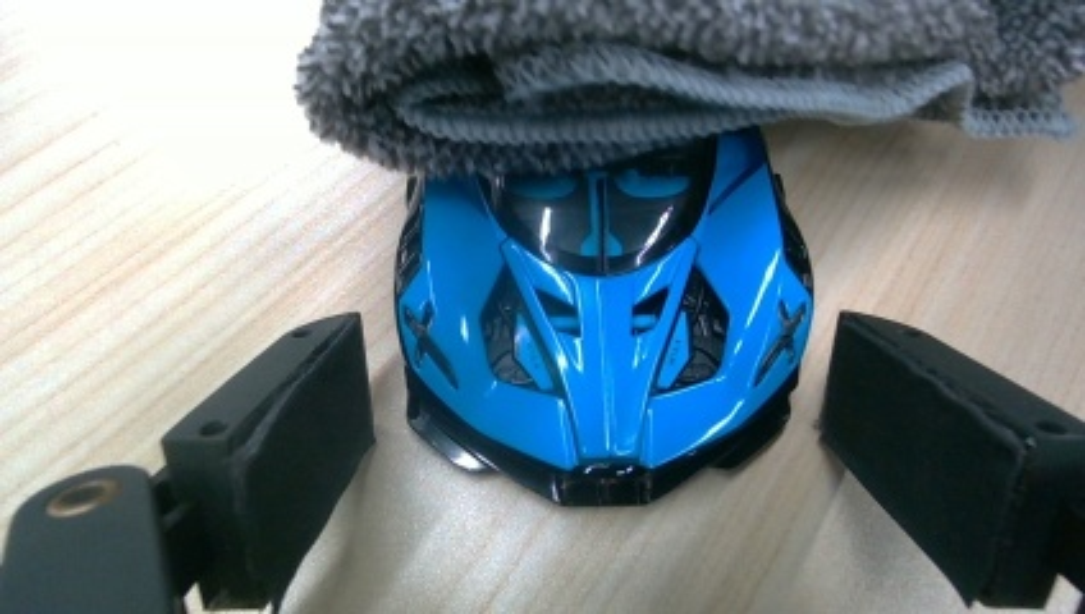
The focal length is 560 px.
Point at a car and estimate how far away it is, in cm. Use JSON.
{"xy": [605, 287], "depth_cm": 8.1}
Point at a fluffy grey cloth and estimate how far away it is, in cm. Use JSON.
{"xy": [454, 85], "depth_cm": 7.1}
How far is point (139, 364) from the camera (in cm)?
10.7
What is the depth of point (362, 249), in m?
0.120
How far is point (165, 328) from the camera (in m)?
0.111
